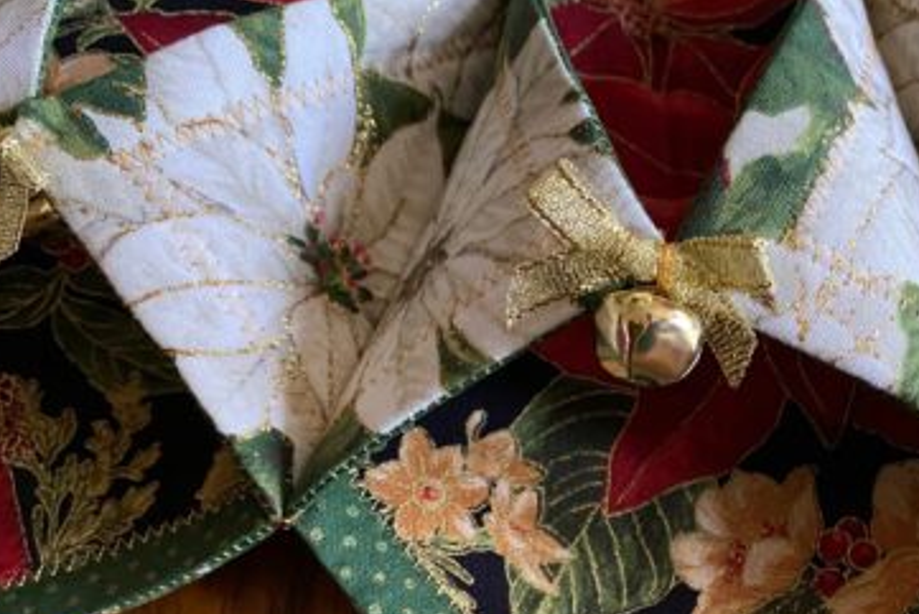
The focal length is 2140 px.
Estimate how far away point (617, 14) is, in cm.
31.6
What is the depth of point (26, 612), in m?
0.29
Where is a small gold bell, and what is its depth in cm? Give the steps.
Pixel: (647, 337)
Opposite edges: (594, 317), (698, 357)
Size in pixels = √((698 − 594)² + (357 − 317)²) = 111 px
Actual size ≈ 1.4 cm
Depth = focal length × actual size / size in pixels = 2140 × 1.4 / 111 = 27.0 cm
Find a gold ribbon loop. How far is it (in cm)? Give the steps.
Pixel: (642, 263)
Opposite edges: (530, 207), (770, 304)
Size in pixels = √((770 − 530)² + (304 − 207)²) = 259 px
Actual size ≈ 3.2 cm
Depth = focal length × actual size / size in pixels = 2140 × 3.2 / 259 = 26.4 cm
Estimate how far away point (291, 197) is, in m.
0.29
